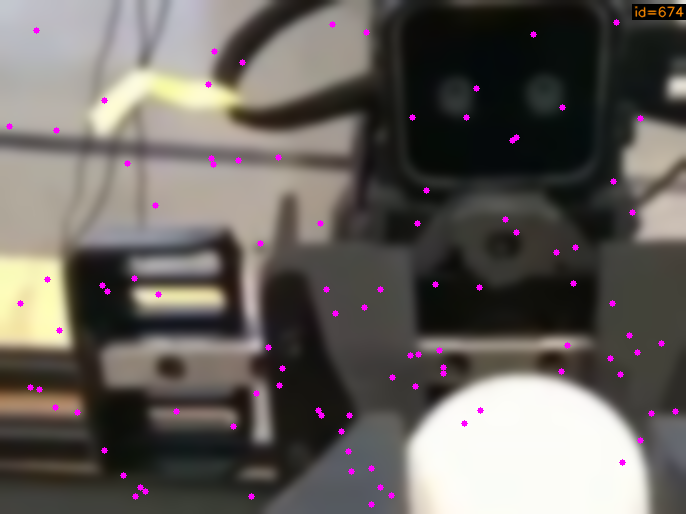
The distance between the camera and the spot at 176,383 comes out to 224 mm.
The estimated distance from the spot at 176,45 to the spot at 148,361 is 2688 mm.
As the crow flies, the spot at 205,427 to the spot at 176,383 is 15 mm.
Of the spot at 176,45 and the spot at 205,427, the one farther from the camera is the spot at 176,45.
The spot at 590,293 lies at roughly 212 mm from the camera.
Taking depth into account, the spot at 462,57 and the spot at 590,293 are 56 mm apart.
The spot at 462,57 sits 208 mm from the camera.
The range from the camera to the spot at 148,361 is 221 mm.
